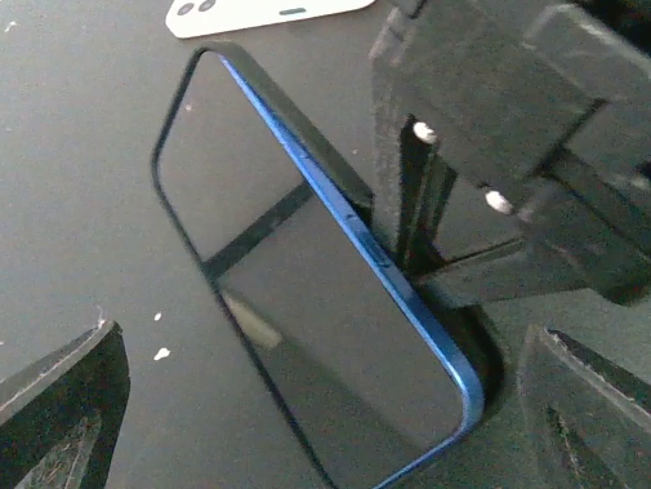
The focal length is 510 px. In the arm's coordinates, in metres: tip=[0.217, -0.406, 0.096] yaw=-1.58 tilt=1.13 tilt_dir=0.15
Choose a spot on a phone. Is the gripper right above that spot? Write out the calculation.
Phone: pixel (374, 386)
Going straight down, the gripper lands at: (389, 424)
Offset right in the picture ≈ -0.003 m
Offset up in the picture ≈ 0.010 m
Picture right, in the arm's axes = (cos(yaw), sin(yaw)) = (cos(-1.58), sin(-1.58)) = (-0.009, -1.000)
Picture up, in the arm's axes = (-sin(yaw), cos(yaw)) = (1.000, -0.009)
Move = offset right × picture right + offset up × picture up = -0.003 × (-0.009, -1.000) + 0.010 × (1.000, -0.009) = (0.010, 0.003) m
Target = tip + move = (0.217, -0.406) + (0.010, 0.003) = (0.227, -0.403) m
Distance to move = √(0.010² + 0.003²) = 0.010 m
Lined up (within 0.02 m)? 0.010 < 0.02, so yes
